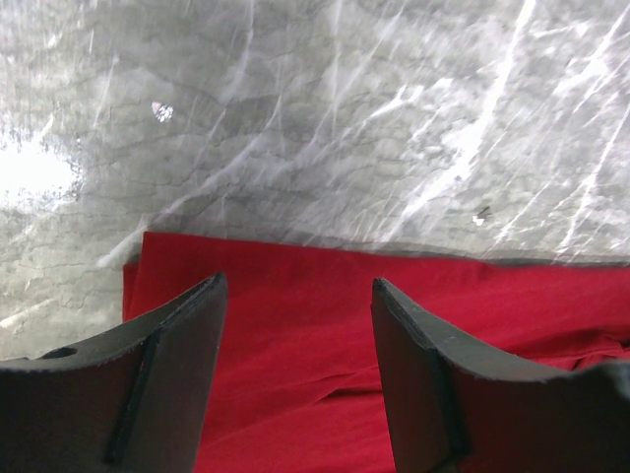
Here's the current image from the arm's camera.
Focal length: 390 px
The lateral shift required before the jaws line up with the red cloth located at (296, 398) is 0.004 metres to the left.
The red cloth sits 0.226 metres from the camera.
